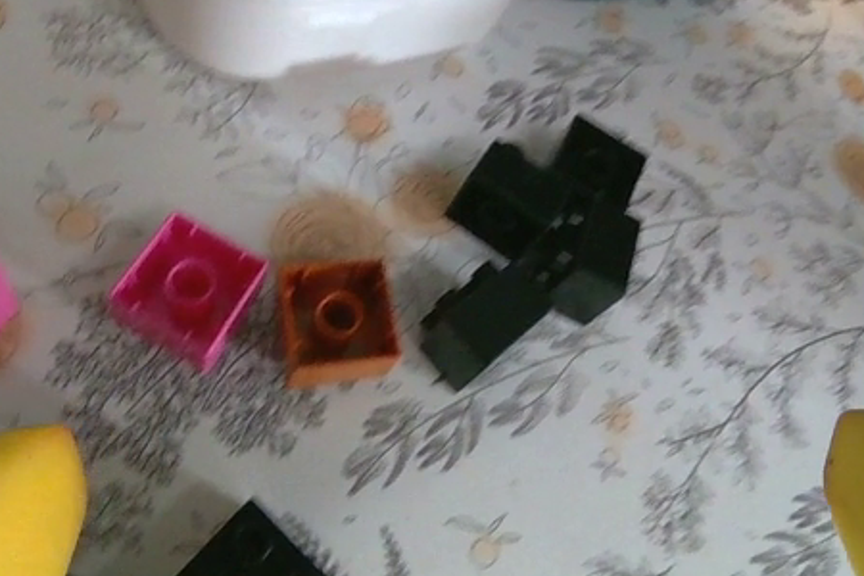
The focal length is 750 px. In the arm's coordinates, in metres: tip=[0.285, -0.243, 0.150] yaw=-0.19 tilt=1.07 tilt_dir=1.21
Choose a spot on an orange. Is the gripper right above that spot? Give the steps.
Orange: at (338, 319)
Spot straight below the gripper: (314, 567)
Error right in the picture ≈ 0.001 m
Error up in the picture ≈ 0.067 m
Picture right, in the arm's axes = (cos(yaw), sin(yaw)) = (cos(-0.19), sin(-0.19)) = (0.982, -0.189)
Picture up, in the arm's axes = (-sin(yaw), cos(yaw)) = (0.189, 0.982)
Move = error right · picture right + error up · picture up = 0.001 · (0.982, -0.189) + 0.067 · (0.189, 0.982) = (0.014, 0.066) m
New position = tip + move = (0.285, -0.243) + (0.014, 0.066) = (0.299, -0.177) m
Length of the move = √(0.014² + 0.066²) = 0.067 m
Lined up (within 0.02 m)? 0.067 ≥ 0.02, so no
